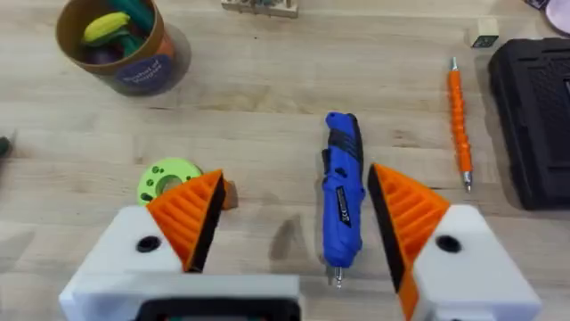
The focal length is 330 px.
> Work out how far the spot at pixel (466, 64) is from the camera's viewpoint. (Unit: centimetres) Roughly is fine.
51
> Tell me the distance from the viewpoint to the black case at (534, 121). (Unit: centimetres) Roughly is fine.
41
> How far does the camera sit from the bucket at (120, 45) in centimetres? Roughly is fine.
46
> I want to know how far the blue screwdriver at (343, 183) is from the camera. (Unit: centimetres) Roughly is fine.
41
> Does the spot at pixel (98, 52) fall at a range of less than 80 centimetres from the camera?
yes
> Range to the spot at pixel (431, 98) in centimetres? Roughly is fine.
49
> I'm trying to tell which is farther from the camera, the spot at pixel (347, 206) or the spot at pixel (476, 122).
spot at pixel (476, 122)
